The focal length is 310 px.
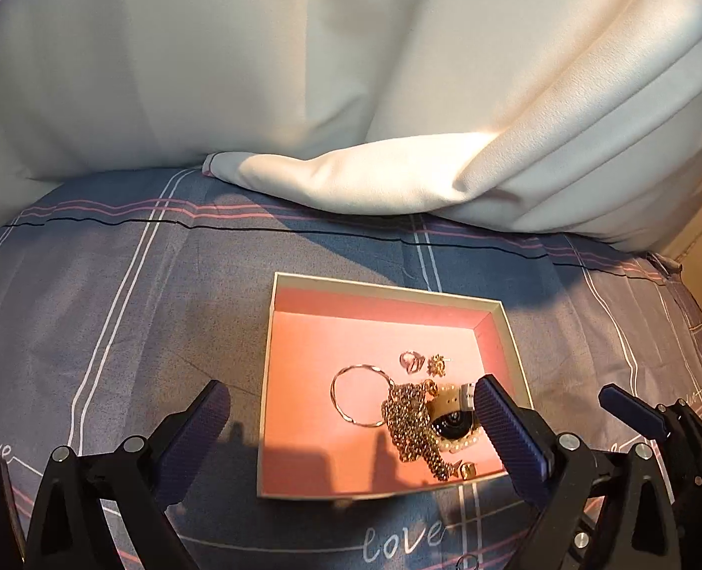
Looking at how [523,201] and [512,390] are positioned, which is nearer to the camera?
[512,390]

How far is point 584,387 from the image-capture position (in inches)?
10.11

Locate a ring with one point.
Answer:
(411, 362)

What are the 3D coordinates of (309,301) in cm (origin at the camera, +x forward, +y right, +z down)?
(24.2, -3.3, 1.3)

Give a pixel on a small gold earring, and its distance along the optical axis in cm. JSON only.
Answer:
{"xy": [437, 366], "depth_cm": 25.0}

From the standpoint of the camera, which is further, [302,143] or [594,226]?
[594,226]

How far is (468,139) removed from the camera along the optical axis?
0.733ft

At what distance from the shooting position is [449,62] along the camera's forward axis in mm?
194

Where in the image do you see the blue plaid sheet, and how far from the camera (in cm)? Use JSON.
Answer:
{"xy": [103, 316], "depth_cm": 21.1}

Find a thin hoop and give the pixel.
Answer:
(348, 396)

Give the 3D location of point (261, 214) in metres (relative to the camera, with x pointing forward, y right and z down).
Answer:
(0.321, -0.098, -0.078)

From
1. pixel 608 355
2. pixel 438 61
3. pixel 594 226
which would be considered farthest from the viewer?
pixel 594 226

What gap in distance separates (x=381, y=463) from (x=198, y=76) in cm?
36.2

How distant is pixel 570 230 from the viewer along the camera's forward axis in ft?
1.288

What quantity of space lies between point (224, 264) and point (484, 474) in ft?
0.972

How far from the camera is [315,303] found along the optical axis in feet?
0.798

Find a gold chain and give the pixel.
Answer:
(410, 420)

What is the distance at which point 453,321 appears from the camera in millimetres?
277

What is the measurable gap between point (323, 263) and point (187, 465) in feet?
0.788

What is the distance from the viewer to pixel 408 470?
0.193 meters

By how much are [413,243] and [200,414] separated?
0.982 ft

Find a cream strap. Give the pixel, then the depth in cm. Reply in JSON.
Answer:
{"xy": [455, 423], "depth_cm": 21.5}

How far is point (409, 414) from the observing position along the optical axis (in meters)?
0.216
